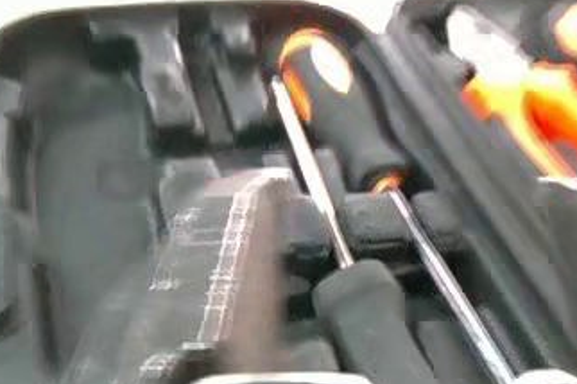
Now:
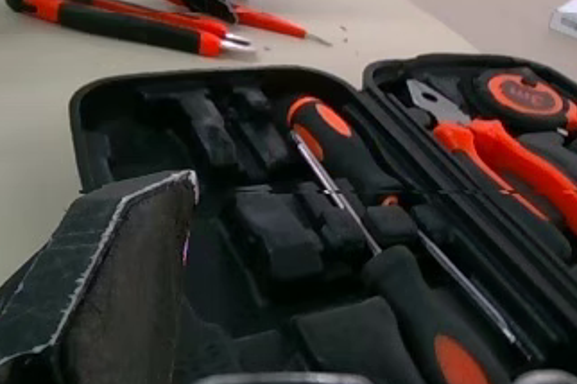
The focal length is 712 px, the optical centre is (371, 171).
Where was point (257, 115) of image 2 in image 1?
[237, 59]
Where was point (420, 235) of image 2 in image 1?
[416, 240]
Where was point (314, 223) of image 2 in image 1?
hidden
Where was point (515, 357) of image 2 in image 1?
out of view
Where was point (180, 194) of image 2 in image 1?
on the gripper
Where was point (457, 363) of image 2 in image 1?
out of view
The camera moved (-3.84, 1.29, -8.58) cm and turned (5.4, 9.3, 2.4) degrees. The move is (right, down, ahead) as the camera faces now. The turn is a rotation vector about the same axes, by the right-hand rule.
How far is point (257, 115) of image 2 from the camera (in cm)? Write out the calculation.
In image 1: (237, 59)
Lens distortion: small
With the camera's turn undone = (237, 59) rotated by (-5.4, -9.3, -2.4) degrees = (111, 132)
Shift in x = 111 - 257 = -146 px
Pixels from centre = 111 - 371 = -260 px
Depth = (focal length * move right - pixels from centre * move ahead) / shift = (712 * (-3.84) - (-260) * (-8.58)) / (-146) = (-2734.08 - 2230.8) / (-146) = -4964.88 / (-146) = 34.0 cm
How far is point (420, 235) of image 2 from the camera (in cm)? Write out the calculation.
In image 1: (416, 240)
Lens distortion: small
With the camera's turn undone = (416, 240) rotated by (-5.4, -9.3, -2.4) degrees = (304, 309)
Shift in x = 304 - 420 = -116 px
Pixels from centre = 304 - 371 = -67 px
Depth = (focal length * move right - pixels from centre * move ahead) / shift = (712 * (-3.84) - (-67) * (-8.58)) / (-116) = (-2734.08 - 574.86) / (-116) = -3308.94 / (-116) = 28.5 cm
